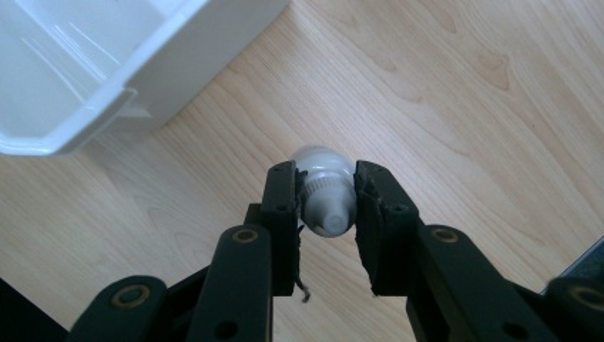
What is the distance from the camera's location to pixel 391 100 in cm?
25.4

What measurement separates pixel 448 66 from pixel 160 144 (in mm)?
242

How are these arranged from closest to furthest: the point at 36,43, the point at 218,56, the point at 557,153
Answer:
the point at 218,56 < the point at 36,43 < the point at 557,153

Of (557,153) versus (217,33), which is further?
(557,153)

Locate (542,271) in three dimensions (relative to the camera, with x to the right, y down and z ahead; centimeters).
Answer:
(22.3, 9.4, 28.5)

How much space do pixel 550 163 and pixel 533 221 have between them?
0.178 feet

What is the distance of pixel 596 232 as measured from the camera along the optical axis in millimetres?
284

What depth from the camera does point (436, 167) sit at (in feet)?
0.868

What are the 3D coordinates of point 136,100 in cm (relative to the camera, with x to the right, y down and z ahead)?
(-7.8, -3.3, 14.5)

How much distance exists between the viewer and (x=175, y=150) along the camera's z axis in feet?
0.810

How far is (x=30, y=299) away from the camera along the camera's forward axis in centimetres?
25.3

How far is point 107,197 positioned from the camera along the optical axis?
24.8 centimetres

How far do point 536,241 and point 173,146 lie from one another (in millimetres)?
330

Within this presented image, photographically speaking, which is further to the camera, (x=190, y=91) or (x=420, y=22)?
(x=420, y=22)

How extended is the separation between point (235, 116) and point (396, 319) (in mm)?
229

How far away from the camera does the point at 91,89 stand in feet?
0.767

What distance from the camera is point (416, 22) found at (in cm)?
24.8
